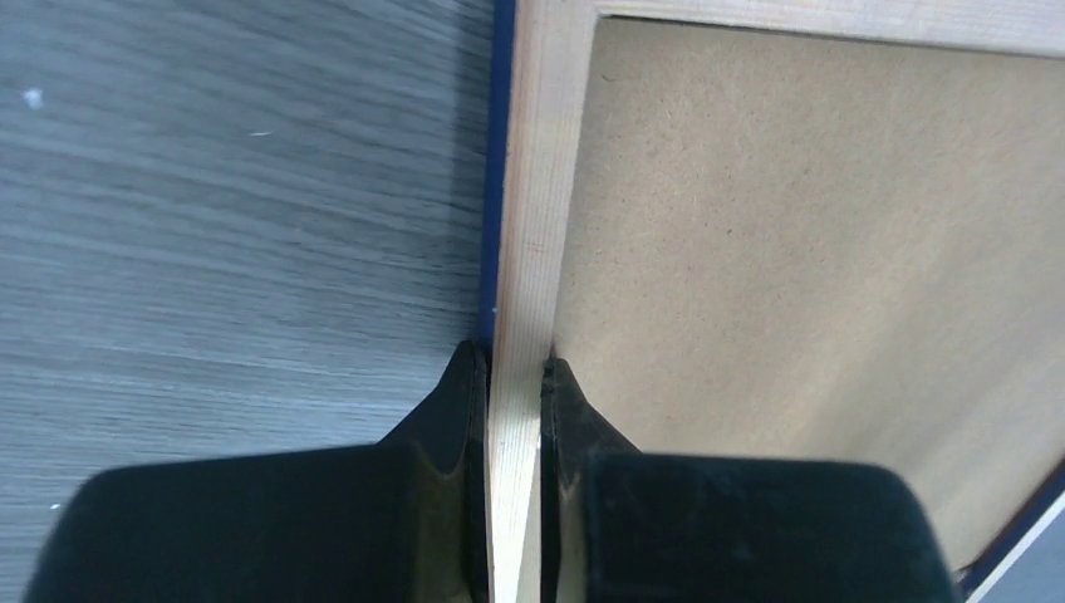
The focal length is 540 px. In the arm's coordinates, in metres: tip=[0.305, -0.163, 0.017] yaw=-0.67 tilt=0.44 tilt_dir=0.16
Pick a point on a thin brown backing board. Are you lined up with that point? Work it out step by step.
Thin brown backing board: at (811, 298)
Where the gripper would land: (513, 352)
Offset right in the picture: about 0.099 m
Offset up in the picture: about 0.003 m
Picture right, in the arm's axes = (cos(yaw), sin(yaw)) = (cos(-0.67), sin(-0.67)) = (0.784, -0.621)
Picture up, in the arm's axes = (-sin(yaw), cos(yaw)) = (0.621, 0.784)
Move = offset right * picture right + offset up * picture up = 0.099 * (0.784, -0.621) + 0.003 * (0.621, 0.784) = (0.079, -0.059) m
Target = tip + move = (0.305, -0.163) + (0.079, -0.059) = (0.384, -0.222) m
Length of the move = sqrt(0.079^2 + (-0.059)^2) = 0.099 m
Lined up (within 0.02 m)? 0.099 >= 0.02, so no
